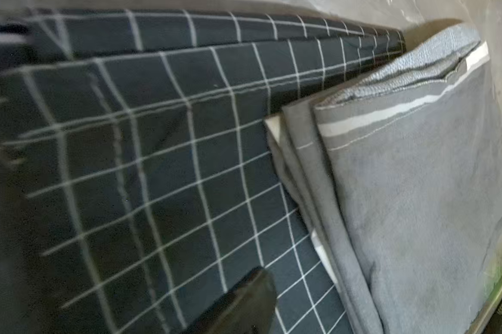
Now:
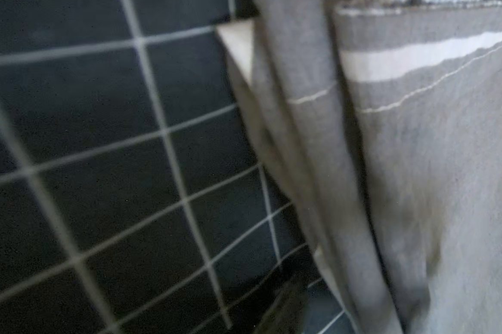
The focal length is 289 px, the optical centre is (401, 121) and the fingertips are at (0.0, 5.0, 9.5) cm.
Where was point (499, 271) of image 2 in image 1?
[449, 267]
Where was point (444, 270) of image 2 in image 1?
[393, 252]
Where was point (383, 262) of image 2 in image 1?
[348, 236]
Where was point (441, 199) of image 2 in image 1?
[386, 203]
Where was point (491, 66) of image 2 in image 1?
[415, 121]
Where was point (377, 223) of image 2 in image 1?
[344, 210]
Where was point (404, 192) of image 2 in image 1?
[356, 192]
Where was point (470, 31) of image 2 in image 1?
[386, 105]
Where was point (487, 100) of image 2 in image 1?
[416, 143]
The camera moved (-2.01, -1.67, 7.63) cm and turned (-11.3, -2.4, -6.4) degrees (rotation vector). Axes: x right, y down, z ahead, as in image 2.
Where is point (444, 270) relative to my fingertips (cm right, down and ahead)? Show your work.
In image 1: (393, 252)
Lens distortion: small
With the camera's turn undone = (393, 252) rotated by (11.3, 2.4, 6.4) degrees = (395, 187)
Disparity in y = 187 - 270 = -83 px
Pixels from centre = 187 - 121 = 66 px
Depth = (focal length * move down - pixels from centre * move ahead) / disparity = (289 * (-1.67) - 66 * 7.63) / (-83) = (-482.63 - 503.58) / (-83) = -986.21 / (-83) = 11.9 cm
Right of the camera ≈ 1.8 cm
Down from the camera ≈ 5.7 cm
From the fingertips = (right, down, depth) - fingertips = (1.8, 5.7, 11.9) - (0.0, 5.0, 9.5) = (1.8, 0.7, 2.4) cm
Would closing now pinch that exact spot? no
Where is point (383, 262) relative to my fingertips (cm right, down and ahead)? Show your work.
In image 1: (348, 236)
Lens distortion: small
With the camera's turn undone = (348, 236) rotated by (11.3, 2.4, 6.4) degrees = (354, 168)
Disparity in y = 168 - 262 = -94 px
Pixels from centre = 168 - 121 = 47 px
Depth = (focal length * move down - pixels from centre * move ahead) / disparity = (289 * (-1.67) - 47 * 7.63) / (-94) = (-482.63 - 358.61) / (-94) = -841.24 / (-94) = 8.9 cm
Right of the camera ≈ -0.5 cm
Down from the camera ≈ 4.1 cm
From the fingertips = (right, down, depth) - fingertips = (-0.5, 4.1, 8.9) - (0.0, 5.0, 9.5) = (-0.5, -0.9, -0.6) cm
Would closing now pinch that exact spot? maybe
